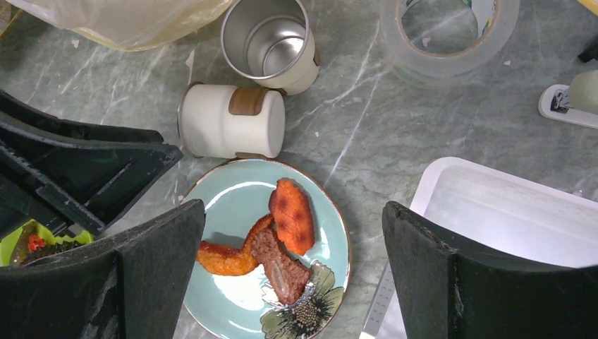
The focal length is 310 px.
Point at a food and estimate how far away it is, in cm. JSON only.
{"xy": [289, 201], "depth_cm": 30.1}
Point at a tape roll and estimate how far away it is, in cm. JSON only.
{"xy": [429, 70], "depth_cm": 25.9}
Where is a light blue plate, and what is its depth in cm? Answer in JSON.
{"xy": [231, 303], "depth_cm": 33.3}
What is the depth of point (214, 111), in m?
0.274
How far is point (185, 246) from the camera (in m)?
0.127
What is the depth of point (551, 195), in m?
0.205
